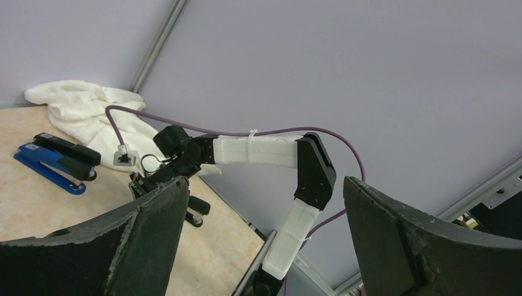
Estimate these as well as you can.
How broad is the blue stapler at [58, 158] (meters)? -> 0.089 meters.
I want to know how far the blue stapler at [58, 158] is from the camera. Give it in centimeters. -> 56.4 centimeters.
